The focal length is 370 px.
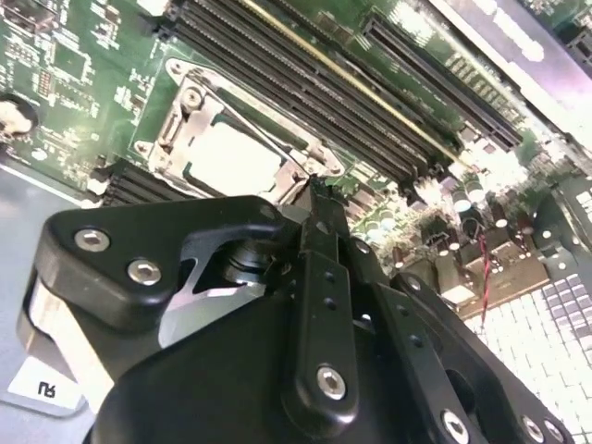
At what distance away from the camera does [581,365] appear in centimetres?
16.1

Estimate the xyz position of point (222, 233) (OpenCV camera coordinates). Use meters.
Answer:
(-0.018, 0.003, 0.094)

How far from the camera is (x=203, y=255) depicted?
0.09 meters

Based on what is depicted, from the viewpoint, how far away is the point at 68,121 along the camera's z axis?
0.659 feet

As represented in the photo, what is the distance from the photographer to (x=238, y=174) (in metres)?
0.20

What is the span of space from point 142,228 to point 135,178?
15.8 centimetres

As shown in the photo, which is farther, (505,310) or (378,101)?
(505,310)

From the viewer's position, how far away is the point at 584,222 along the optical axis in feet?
0.56

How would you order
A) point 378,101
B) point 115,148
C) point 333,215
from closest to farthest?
point 333,215
point 378,101
point 115,148

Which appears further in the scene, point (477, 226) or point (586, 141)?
point (477, 226)

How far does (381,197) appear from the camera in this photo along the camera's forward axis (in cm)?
21.1

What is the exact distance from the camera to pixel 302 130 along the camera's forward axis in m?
0.18

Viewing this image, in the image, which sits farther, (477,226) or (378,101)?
(477,226)

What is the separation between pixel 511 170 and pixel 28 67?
249mm

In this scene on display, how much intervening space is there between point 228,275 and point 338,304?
0.04m

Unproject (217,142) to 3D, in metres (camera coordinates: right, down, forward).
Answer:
(-0.039, -0.040, 0.189)

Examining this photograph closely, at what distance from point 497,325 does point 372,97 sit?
5.65 inches

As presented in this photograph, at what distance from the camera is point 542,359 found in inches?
6.90

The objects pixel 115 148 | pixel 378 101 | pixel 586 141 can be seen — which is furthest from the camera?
pixel 115 148

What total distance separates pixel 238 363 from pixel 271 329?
0.01 meters

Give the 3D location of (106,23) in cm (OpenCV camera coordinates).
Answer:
(-8.3, -8.7, 16.0)

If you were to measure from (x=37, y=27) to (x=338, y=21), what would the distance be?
5.02 inches

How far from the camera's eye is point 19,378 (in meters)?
0.17
